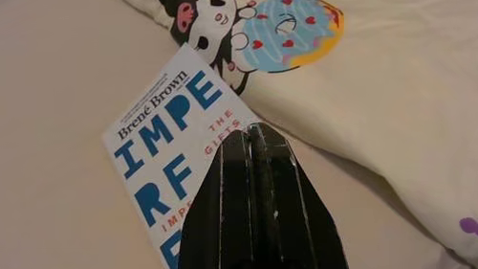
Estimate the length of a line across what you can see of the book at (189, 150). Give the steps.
True span ≈ 13.9 cm
Edges: (137, 209), (238, 97)
Apparent span = √((238 − 137)² + (209 − 97)²) = 151 px
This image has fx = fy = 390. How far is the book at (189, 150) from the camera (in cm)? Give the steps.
Distance = focal length × true span ÷ apparent span = 390 × 13.9 ÷ 151 = 35.9 cm
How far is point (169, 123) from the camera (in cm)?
38.9
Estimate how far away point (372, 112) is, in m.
0.344
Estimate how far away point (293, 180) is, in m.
0.078
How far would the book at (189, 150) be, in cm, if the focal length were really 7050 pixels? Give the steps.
Distance = focal length × true span ÷ apparent span = 7050 × 13.9 ÷ 151 = 649.0 cm
